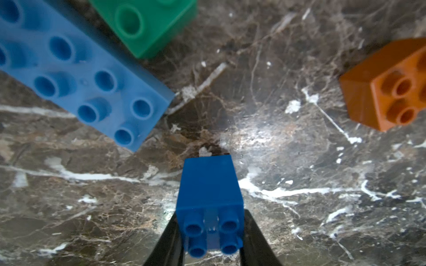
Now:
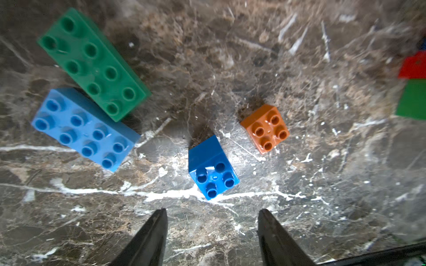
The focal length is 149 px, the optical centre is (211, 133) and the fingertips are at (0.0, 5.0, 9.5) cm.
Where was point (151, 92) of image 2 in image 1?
[198, 9]
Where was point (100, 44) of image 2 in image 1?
out of view
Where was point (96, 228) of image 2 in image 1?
[112, 224]
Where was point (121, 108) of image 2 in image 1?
[146, 22]
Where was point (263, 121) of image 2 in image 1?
[406, 69]
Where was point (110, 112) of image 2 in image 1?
[126, 30]
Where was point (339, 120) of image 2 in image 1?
out of view
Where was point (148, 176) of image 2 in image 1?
[183, 160]
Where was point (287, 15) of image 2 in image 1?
out of view
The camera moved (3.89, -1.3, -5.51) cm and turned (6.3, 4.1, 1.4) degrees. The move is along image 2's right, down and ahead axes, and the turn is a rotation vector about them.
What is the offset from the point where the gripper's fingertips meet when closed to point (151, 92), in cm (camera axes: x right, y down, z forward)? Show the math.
Match in image 1: (198, 9)
Lens distortion: small
With the camera's turn undone = (198, 9) rotated by (-6.3, -4.1, -1.4) degrees = (186, 34)
Parallax in y = 34 - 92 = -58 px
Pixels from centre = 34 - 133 = -99 px
Depth = (focal length · move down - pixels from centre · move ahead) / parallax = (149 · (-1.3) - (-99) · (-5.51)) / (-58) = (-193.7 - 545.49) / (-58) = -739.19 / (-58) = 12.7 cm
Right of the camera ≈ -5.0 cm
Down from the camera ≈ -3.3 cm
From the fingertips = (right, down, depth) - fingertips = (-5.0, -3.3, 12.7) - (0.0, 5.0, 9.5) = (-5.0, -8.3, 3.2) cm
Is that point where the fingertips would close? no
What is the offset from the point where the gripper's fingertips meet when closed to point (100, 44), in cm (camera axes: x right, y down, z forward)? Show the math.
Match in image 1: out of view, so can't triangulate
Depth ≈ 9.9 cm
Right of the camera ≈ -7.3 cm
Down from the camera ≈ -5.5 cm
From the fingertips = (right, down, depth) - fingertips = (-7.3, -5.5, 9.9) - (0.0, 5.0, 9.5) = (-7.3, -10.5, 0.4) cm
Is that point where the fingertips would close? no
